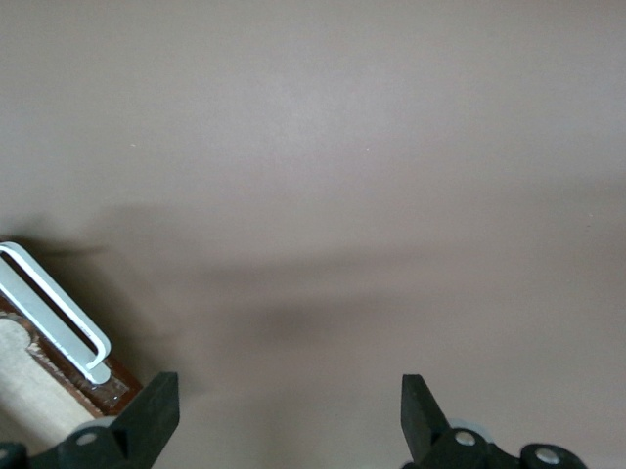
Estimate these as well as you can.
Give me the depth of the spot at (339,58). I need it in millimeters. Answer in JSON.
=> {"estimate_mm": 517}
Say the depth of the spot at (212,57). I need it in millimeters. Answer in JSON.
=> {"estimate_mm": 514}
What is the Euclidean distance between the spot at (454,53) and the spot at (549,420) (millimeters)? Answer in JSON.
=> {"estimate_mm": 612}
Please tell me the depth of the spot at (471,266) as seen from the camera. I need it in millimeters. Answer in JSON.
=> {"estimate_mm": 582}
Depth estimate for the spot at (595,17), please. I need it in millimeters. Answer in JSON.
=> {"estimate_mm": 512}
